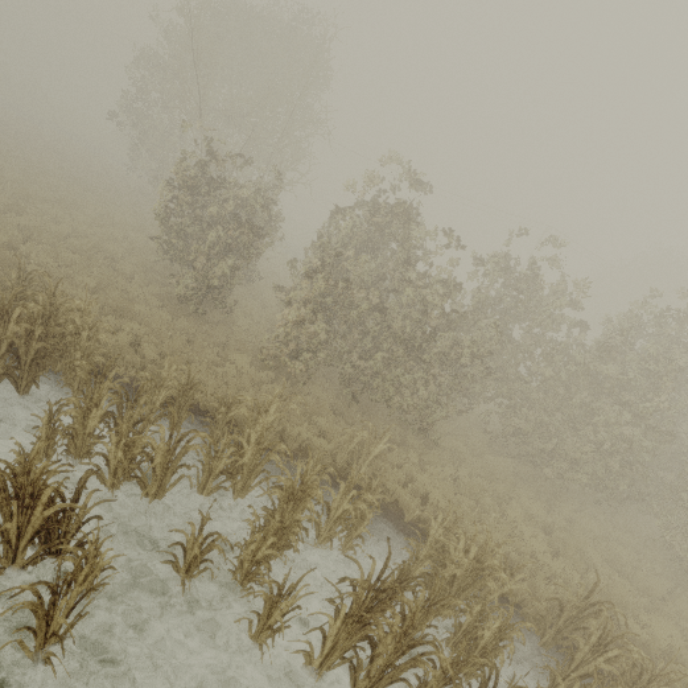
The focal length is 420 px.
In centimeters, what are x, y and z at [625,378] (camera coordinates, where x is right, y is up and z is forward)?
(821, -105, 1265)

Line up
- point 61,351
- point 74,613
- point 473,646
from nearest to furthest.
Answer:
1. point 74,613
2. point 473,646
3. point 61,351

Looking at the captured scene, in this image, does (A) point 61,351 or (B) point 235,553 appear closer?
(B) point 235,553

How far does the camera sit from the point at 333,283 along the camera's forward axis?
11782 millimetres

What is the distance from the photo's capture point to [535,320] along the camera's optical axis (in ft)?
46.3

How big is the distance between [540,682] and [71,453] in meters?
8.59

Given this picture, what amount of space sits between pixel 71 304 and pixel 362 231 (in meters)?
8.66

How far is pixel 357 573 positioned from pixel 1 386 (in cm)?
720

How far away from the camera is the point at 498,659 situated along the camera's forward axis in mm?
6897

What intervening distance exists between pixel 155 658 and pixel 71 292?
30.1 feet

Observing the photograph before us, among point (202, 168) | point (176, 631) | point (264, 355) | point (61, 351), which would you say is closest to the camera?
point (176, 631)

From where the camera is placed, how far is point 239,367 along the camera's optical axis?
1105 centimetres

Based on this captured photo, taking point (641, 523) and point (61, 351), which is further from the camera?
point (641, 523)

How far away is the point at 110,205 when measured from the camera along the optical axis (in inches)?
845

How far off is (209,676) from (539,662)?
5753 millimetres

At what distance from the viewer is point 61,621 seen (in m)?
3.76

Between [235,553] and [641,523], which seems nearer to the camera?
[235,553]

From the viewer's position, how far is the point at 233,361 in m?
11.4

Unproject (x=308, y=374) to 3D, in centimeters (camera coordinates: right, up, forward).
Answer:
(-104, -91, 1208)

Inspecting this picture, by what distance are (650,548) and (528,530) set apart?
215 inches

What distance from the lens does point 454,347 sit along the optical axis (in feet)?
39.1

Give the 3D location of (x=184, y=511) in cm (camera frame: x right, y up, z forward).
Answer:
(-267, -281, 679)
